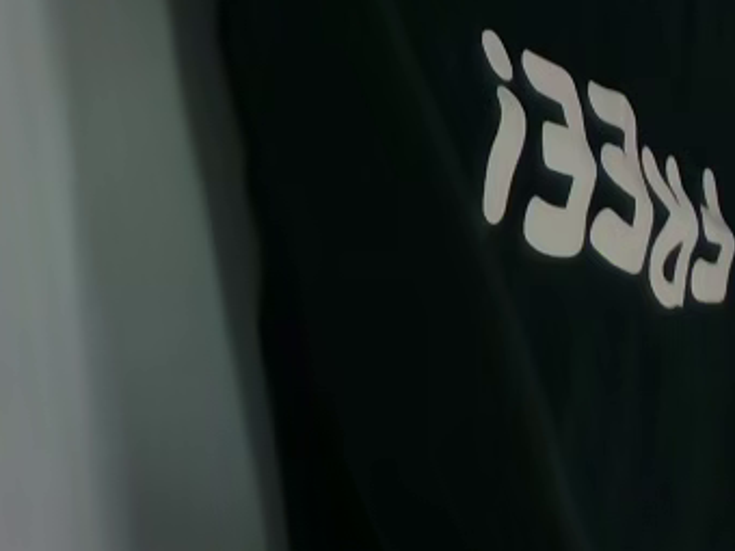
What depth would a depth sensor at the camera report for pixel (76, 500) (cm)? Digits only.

19.6

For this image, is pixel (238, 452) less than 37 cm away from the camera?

yep

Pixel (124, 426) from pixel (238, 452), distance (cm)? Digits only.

2.8

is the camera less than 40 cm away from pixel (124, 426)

yep

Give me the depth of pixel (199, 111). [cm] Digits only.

23.0

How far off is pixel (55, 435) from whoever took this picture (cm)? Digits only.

19.4

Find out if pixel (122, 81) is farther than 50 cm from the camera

nope

